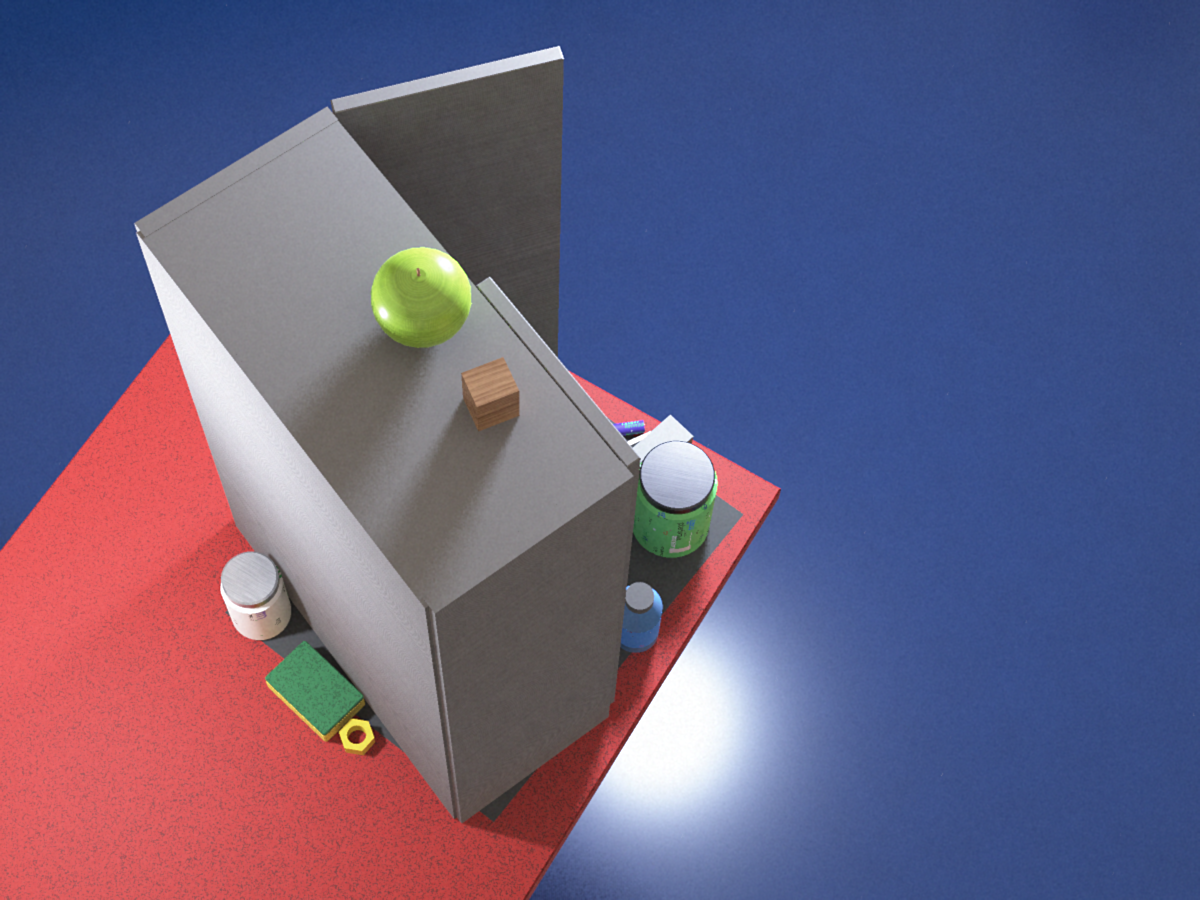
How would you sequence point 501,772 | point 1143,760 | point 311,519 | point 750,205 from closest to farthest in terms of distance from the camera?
point 311,519 → point 501,772 → point 1143,760 → point 750,205

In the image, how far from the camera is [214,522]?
233.9 cm

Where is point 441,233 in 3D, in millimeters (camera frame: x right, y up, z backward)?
(-151, 207, -2040)

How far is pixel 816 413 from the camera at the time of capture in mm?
3294

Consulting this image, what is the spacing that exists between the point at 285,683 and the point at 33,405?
3.936 feet

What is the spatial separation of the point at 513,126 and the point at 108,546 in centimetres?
73.3

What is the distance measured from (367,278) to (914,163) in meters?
1.905

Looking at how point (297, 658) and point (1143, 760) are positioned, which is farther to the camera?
point (1143, 760)

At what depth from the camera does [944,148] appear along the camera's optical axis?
11.472 feet

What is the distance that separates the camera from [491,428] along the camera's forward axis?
169.1 cm

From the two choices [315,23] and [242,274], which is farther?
[315,23]

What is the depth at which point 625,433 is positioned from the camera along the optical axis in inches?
93.91

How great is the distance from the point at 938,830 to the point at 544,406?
1541mm

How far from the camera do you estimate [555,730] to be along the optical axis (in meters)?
2.157

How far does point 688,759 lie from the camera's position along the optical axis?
3063 millimetres

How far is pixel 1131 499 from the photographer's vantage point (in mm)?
3249

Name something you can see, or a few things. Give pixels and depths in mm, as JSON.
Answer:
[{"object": "jar", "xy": [255, 595], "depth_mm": 2189}, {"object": "nut", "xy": [353, 727], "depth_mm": 2237}]

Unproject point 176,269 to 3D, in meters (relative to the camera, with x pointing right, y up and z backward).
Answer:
(-0.345, 0.147, -1.742)
